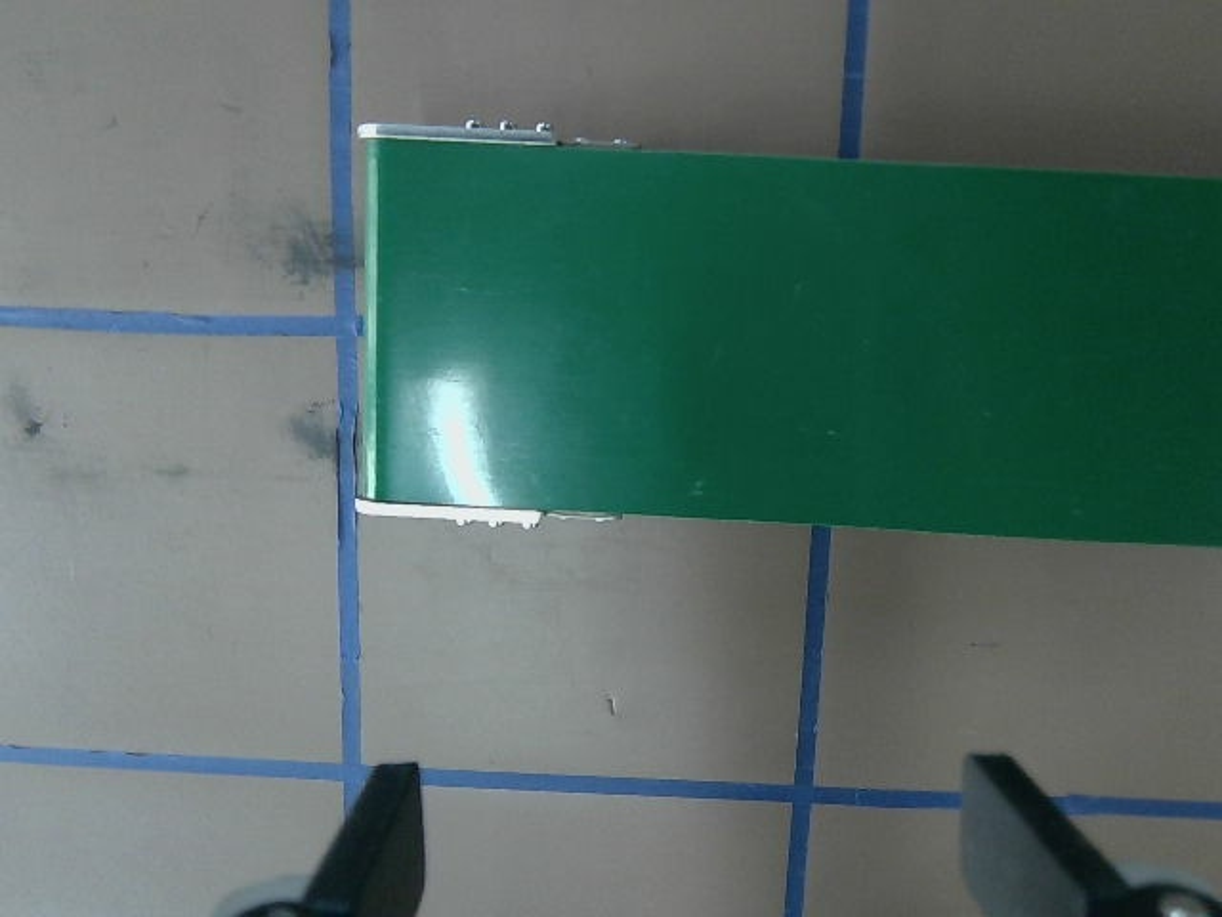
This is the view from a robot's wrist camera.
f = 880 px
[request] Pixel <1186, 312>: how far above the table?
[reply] 0.07 m
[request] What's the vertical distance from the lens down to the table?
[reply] 0.44 m
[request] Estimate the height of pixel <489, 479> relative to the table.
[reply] 0.07 m
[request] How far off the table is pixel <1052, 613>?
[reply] 0.00 m
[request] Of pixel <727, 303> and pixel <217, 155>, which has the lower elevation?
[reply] Pixel <217, 155>
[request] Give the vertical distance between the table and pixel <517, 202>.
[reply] 0.07 m
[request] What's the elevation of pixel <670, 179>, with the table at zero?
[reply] 0.07 m
